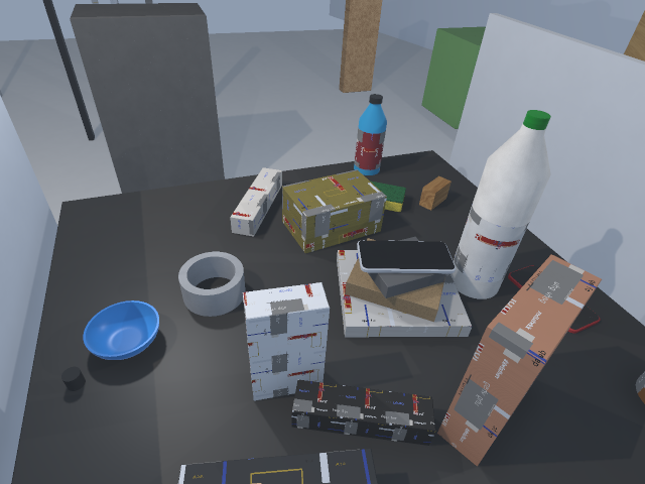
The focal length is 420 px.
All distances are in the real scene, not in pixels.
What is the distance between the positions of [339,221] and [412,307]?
0.224 metres

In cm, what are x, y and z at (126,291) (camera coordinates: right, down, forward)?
(-32.4, 8.3, 68.7)

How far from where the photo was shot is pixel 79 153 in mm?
2322

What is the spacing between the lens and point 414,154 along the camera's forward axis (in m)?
1.124

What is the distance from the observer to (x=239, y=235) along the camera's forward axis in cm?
81.7

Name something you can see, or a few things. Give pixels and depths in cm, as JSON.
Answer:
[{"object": "phone", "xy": [404, 257], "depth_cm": 65.5}, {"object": "box", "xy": [364, 412], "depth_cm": 50.3}, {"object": "block", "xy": [434, 193], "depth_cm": 89.2}]

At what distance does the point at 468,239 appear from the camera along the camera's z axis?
26.49 inches

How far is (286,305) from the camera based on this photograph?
1.520 feet

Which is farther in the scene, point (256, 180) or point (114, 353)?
point (256, 180)

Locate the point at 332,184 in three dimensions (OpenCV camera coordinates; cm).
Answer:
(1.9, -11.4, 81.9)

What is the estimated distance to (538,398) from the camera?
1.882 feet

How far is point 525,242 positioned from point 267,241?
1.712 ft

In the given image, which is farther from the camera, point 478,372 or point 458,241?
point 458,241

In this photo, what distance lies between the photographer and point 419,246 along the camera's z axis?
0.678m

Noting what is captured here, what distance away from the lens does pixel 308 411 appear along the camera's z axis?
0.501 meters

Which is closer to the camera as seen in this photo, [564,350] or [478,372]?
[478,372]

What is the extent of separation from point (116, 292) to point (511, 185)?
0.633 meters

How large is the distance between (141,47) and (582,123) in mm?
1434
